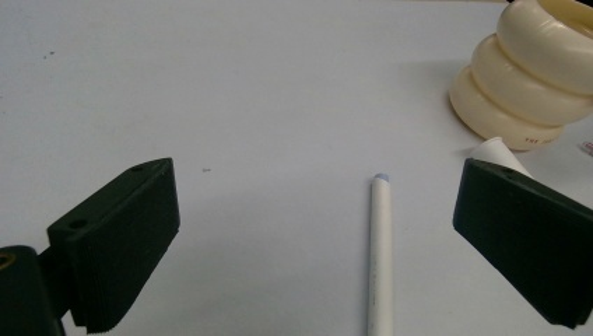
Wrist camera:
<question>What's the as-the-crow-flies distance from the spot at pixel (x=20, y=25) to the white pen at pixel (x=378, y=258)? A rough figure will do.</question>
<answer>12 inches</answer>
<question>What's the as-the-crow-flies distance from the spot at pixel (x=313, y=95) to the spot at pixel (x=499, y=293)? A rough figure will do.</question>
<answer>8 inches</answer>
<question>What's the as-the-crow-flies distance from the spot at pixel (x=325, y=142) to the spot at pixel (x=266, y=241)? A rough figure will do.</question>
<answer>4 inches</answer>
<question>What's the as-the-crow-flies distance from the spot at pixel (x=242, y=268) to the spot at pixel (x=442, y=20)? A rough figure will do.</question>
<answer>17 inches</answer>
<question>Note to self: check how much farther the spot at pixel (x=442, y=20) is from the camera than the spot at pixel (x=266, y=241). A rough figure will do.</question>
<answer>10 inches</answer>
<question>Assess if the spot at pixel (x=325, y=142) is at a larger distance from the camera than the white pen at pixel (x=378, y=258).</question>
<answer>yes</answer>
